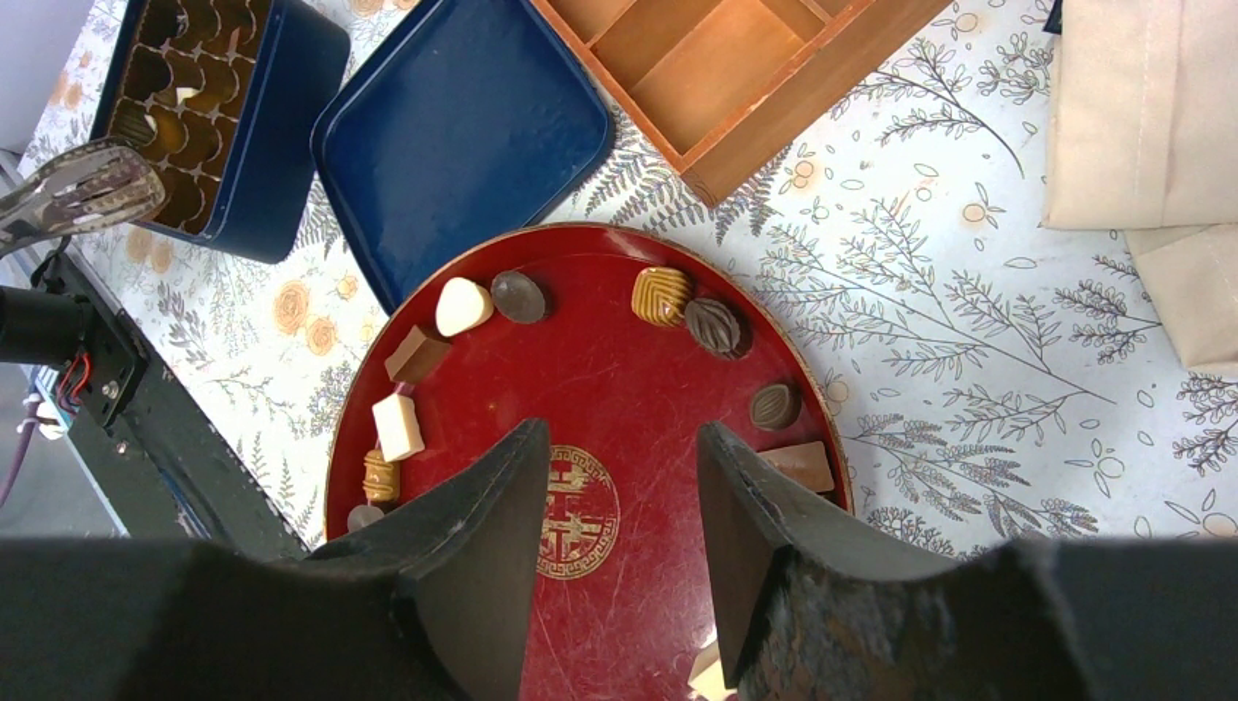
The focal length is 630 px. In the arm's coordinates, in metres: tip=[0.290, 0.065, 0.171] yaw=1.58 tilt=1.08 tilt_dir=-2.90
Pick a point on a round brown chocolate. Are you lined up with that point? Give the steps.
Round brown chocolate: at (517, 295)
Where the gripper would land if it went straight down: (769, 446)
Error right in the picture ≈ -0.128 m
Error up in the picture ≈ 0.082 m
Picture right, in the arm's axes = (cos(yaw), sin(yaw)) = (cos(1.58), sin(1.58)) = (-0.009, 1.000)
Picture up, in the arm's axes = (-sin(yaw), cos(yaw)) = (-1.000, -0.009)
Move = error right × picture right + error up × picture up = -0.128 × (-0.009, 1.000) + 0.082 × (-1.000, -0.009) = (-0.081, -0.129) m
New position = tip + move = (0.290, 0.065) + (-0.081, -0.129) = (0.209, -0.064) m
Distance to move = √((-0.081)² + (-0.129)²) = 0.152 m
Lined up (within 0.02 m)? 0.152 ≥ 0.02, so no
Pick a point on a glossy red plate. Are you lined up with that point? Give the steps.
Glossy red plate: at (594, 371)
Where the gripper would land if it went straight down: (769, 446)
Error right in the picture ≈ -0.091 m
Error up in the picture ≈ 0.040 m
Picture right, in the arm's axes = (cos(yaw), sin(yaw)) = (cos(1.58), sin(1.58)) = (-0.009, 1.000)
Picture up, in the arm's axes = (-sin(yaw), cos(yaw)) = (-1.000, -0.009)
Move = error right × picture right + error up × picture up = -0.091 × (-0.009, 1.000) + 0.040 × (-1.000, -0.009) = (-0.039, -0.091) m
New position = tip + move = (0.290, 0.065) + (-0.039, -0.091) = (0.251, -0.026) m
Distance to move = √((-0.039)² + (-0.091)²) = 0.099 m
Lined up (within 0.02 m)? 0.099 ≥ 0.02, so no
